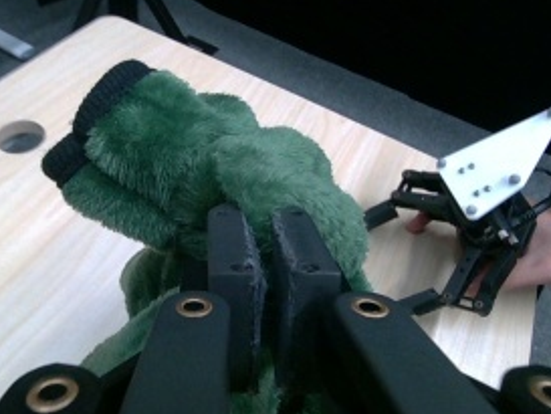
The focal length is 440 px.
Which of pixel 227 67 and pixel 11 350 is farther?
pixel 227 67

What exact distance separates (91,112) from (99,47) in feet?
1.524

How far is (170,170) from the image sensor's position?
0.136 meters

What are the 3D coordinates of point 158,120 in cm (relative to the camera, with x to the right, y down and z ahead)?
(-4.0, -2.9, 14.5)

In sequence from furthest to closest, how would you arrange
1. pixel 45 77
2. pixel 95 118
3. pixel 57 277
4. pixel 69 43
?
pixel 69 43 > pixel 45 77 > pixel 57 277 > pixel 95 118

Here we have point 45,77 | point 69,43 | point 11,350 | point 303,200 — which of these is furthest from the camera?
point 69,43

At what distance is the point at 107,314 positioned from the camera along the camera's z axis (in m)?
0.336

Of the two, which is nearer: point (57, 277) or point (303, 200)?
point (303, 200)

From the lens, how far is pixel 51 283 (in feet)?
1.113

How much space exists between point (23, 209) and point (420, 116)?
1.491 metres

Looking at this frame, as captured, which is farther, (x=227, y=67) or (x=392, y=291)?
(x=227, y=67)

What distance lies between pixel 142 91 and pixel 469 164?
266mm

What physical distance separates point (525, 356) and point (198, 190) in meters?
0.382

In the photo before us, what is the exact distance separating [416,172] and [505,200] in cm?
10.0

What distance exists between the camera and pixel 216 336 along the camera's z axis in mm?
65

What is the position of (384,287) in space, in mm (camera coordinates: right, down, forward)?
(97, 73, 412)

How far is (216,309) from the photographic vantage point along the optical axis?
0.233ft

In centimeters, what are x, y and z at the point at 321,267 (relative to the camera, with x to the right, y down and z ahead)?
(0.8, 1.1, 8.2)

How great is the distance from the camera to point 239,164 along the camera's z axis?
0.408 ft

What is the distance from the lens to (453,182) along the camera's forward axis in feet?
1.118

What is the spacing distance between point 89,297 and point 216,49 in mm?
1458

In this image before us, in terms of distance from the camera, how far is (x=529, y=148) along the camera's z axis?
32.0 centimetres

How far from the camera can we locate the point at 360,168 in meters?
0.504
